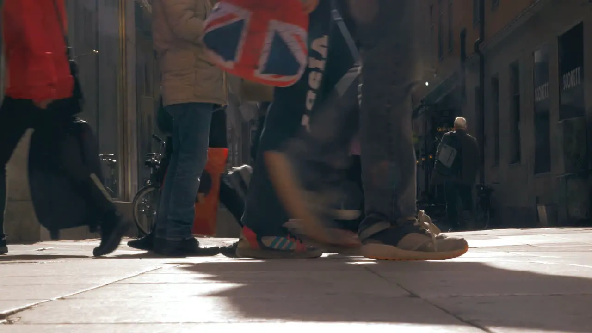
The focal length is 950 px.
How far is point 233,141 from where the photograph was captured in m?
22.2

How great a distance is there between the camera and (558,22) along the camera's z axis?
51.5 feet

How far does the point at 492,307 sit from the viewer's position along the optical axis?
216 cm

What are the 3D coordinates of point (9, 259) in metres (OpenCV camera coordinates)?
(-1.44, 0.47, 4.79)

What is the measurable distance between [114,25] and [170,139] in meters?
5.40

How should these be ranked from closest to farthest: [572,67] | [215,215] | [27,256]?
[27,256], [215,215], [572,67]

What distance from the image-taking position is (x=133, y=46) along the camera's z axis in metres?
11.8

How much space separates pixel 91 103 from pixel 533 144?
31.3ft

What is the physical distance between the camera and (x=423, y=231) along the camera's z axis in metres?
3.70

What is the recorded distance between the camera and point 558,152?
50.5ft

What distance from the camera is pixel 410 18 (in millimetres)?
3762

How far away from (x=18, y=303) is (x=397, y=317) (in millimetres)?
971

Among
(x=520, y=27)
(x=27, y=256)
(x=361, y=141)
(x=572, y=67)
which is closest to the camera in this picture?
(x=361, y=141)

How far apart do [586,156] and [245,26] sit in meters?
9.54

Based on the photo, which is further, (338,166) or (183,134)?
(183,134)

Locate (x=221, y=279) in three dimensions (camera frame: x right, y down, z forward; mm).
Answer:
(-234, 352, 2984)

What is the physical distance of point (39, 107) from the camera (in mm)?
5191

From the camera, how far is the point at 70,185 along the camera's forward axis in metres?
5.24

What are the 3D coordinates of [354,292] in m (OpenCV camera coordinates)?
(0.16, 0.33, 2.52)

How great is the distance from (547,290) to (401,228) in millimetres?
1215

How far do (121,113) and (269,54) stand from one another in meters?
7.29

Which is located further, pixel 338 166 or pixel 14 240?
pixel 14 240

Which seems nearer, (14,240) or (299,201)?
(299,201)
